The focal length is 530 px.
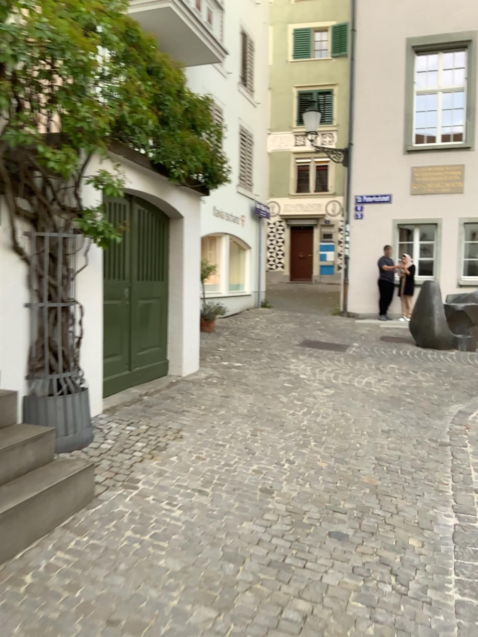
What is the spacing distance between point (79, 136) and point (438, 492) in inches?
133

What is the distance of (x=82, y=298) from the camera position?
4176 mm

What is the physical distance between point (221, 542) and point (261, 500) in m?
0.54

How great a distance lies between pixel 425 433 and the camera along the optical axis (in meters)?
4.83

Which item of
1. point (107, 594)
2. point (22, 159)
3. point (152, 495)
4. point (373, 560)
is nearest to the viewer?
point (107, 594)

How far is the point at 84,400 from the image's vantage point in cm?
392

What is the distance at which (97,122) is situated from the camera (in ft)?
11.8

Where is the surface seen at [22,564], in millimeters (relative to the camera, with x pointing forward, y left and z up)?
(2389, 973, -1110)

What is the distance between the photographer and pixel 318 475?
365cm

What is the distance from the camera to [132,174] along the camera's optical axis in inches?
188

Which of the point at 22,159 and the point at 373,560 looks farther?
the point at 22,159

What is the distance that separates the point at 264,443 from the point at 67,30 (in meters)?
3.10

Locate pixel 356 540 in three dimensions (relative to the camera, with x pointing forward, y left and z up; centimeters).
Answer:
(287, -62, -120)

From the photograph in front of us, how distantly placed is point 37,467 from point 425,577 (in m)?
2.08

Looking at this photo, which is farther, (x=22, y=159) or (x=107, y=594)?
(x=22, y=159)

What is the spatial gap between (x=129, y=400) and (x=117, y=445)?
1105 mm

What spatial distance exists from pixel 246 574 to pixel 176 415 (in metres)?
2.26

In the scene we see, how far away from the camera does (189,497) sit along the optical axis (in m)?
3.15

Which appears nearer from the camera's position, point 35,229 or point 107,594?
point 107,594

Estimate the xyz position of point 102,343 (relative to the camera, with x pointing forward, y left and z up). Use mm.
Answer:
(4422, 1141, -222)

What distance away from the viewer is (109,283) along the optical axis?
15.2 feet

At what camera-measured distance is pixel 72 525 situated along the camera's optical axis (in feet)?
9.10

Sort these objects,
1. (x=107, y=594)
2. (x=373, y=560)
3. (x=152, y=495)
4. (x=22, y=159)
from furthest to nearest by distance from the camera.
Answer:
(x=22, y=159)
(x=152, y=495)
(x=373, y=560)
(x=107, y=594)
